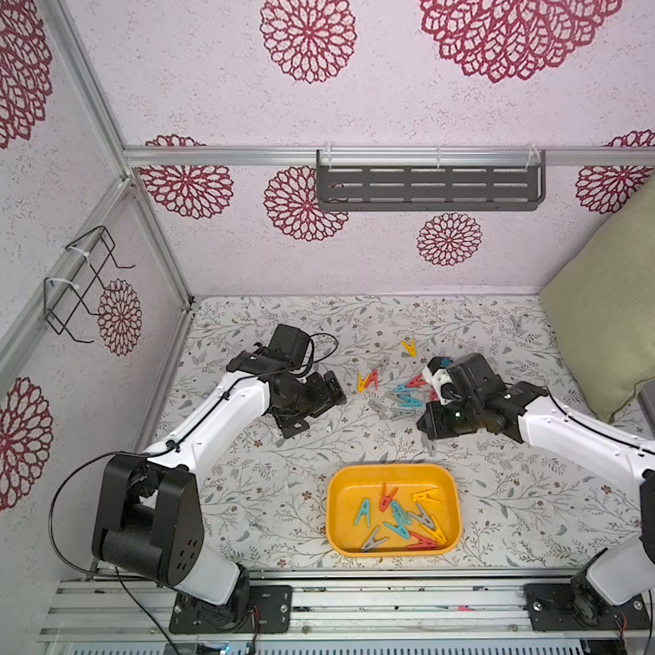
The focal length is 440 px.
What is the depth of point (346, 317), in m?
1.202
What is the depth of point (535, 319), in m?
1.193
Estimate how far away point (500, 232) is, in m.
1.139
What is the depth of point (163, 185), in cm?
101.5
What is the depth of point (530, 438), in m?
0.608
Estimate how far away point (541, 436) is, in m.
0.591
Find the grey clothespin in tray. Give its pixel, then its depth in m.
(369, 544), 0.815 m
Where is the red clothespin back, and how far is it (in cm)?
(388, 497), 87.3 cm
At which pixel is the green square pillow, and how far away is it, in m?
(652, 288), 0.873 m
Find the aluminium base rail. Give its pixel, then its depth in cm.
(434, 611), 76.7 cm
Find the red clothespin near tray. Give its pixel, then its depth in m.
(422, 543), 0.818 m
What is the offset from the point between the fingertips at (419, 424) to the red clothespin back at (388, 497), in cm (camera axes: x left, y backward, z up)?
6.0, -0.6, -14.5
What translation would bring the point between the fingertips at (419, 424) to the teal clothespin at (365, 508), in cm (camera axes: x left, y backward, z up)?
10.6, 1.5, -16.1
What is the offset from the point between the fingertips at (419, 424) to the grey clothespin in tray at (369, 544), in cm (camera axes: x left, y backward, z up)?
9.7, 5.3, -21.2
